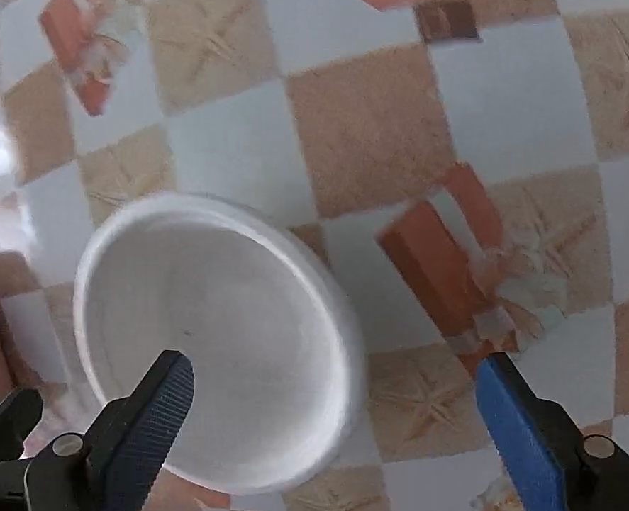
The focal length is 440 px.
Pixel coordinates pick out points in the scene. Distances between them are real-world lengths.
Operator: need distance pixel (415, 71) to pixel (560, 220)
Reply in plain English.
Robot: Straight-line distance, pixel (415, 71) to pixel (560, 220): 92 millimeters.
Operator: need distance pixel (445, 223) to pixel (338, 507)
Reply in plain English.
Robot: Straight-line distance, pixel (445, 223) to pixel (338, 507): 180 millimeters.
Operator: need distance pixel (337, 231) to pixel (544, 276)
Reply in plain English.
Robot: Straight-line distance, pixel (337, 231) to pixel (544, 276): 98 millimeters.
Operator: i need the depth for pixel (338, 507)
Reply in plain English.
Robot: The distance from the camera to pixel (338, 507) is 235 millimeters.
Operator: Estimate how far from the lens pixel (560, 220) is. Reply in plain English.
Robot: Looking through the camera, pixel (560, 220) is about 172 millimeters away.
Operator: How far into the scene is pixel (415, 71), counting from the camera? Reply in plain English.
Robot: The range from the camera to pixel (415, 71) is 174 millimeters.
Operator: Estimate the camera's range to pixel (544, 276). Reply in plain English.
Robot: The estimated depth of pixel (544, 276) from the camera is 180 millimeters.
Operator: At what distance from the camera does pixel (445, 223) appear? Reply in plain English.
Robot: In this image, the depth of pixel (445, 223) is roughly 186 millimeters.
